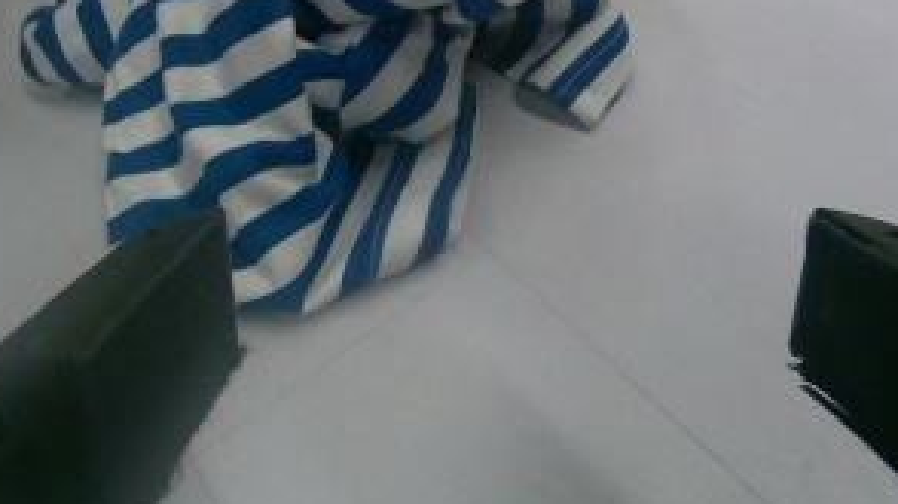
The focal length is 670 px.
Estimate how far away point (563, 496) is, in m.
0.15
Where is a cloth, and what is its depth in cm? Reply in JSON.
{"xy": [313, 68], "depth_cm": 17.7}
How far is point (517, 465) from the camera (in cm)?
15.1
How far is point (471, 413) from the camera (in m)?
0.16
